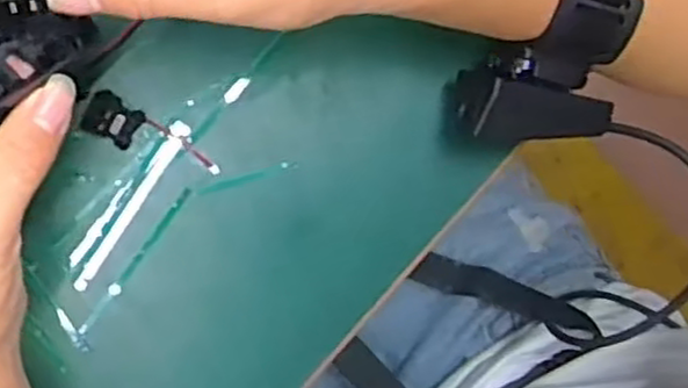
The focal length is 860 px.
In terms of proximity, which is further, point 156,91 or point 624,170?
point 624,170

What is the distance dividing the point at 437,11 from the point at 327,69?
9.1 centimetres

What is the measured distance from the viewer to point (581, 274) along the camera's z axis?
1.937 ft

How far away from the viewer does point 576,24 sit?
1.141ft

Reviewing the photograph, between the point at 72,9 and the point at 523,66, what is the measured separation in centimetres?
19.0

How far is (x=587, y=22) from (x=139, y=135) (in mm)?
202

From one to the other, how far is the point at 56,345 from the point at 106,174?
8.2cm

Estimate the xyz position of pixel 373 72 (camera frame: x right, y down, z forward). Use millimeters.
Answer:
(14, -57, 408)

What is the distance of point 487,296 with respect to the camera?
55.9 cm

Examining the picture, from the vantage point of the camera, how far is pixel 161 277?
1.313ft

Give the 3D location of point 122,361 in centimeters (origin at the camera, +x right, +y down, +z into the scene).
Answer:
(-10.3, 7.8, 39.7)

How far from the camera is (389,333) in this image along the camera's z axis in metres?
0.57

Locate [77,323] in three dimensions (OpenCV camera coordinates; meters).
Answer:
(-0.122, 0.059, 0.394)

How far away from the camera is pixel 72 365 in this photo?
15.53 inches

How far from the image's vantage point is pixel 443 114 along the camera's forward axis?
0.42 m

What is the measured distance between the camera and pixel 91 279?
15.50 inches

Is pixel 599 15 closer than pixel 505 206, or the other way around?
pixel 599 15

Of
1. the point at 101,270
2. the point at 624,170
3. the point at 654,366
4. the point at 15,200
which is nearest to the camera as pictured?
the point at 15,200

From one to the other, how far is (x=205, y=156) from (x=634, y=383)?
0.880ft

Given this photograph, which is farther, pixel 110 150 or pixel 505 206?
pixel 505 206

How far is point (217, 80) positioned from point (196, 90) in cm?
1.1

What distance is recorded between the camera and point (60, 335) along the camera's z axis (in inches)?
15.49

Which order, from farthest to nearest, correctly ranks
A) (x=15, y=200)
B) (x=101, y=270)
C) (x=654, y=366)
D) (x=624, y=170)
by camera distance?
(x=624, y=170) → (x=654, y=366) → (x=101, y=270) → (x=15, y=200)
